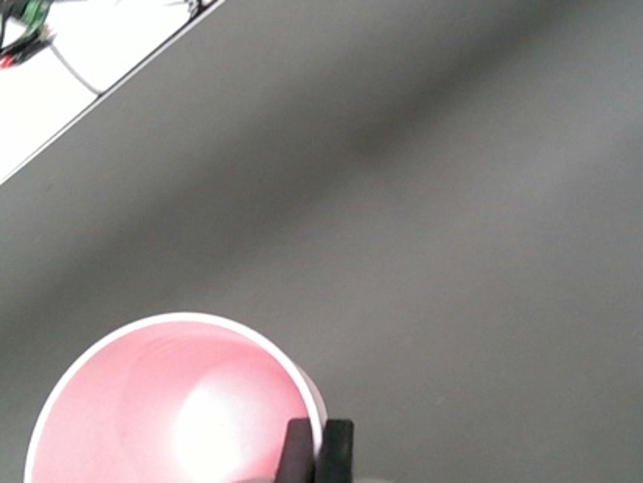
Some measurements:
<question>From the camera's point of view, is the surface at (372,121) more than 16 in away? Return a boolean.</question>
<answer>true</answer>
<question>For the log: distance between the surface at (223,474) and the surface at (370,108)? Answer in a sentence.</question>
<answer>The straight-line distance between the surface at (223,474) and the surface at (370,108) is 14.8 in.</answer>
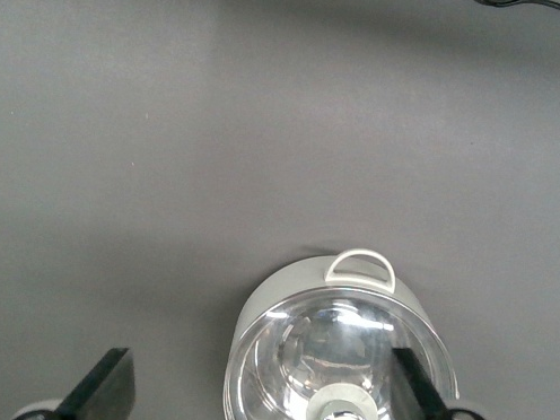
<question>From the camera's point of view, is the surface at (466,227) more than 9 in away? Return a boolean.</question>
<answer>true</answer>
<question>For the log: distance between the surface at (198,63) and the surface at (157,346)? Answer in a sentence.</question>
<answer>The straight-line distance between the surface at (198,63) and the surface at (157,346) is 14.6 in.</answer>
